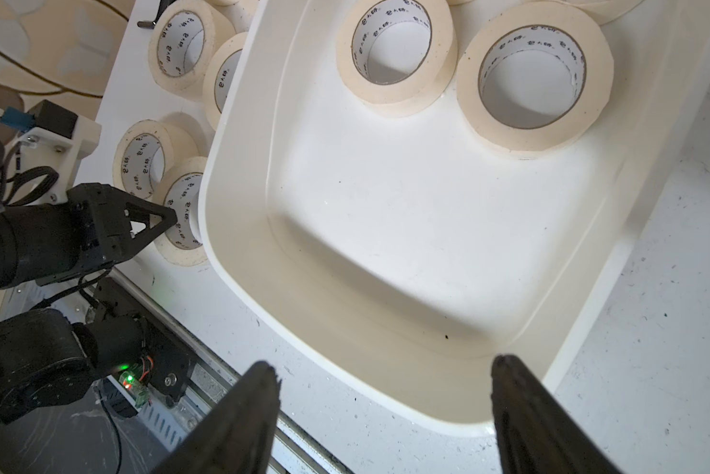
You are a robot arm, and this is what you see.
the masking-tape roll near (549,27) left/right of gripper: right
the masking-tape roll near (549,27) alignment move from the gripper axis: right: 13.3 centimeters; up: 8.7 centimeters
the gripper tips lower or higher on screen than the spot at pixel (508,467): higher
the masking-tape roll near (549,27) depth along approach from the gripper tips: 22.9 centimeters
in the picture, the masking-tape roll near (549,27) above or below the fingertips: above
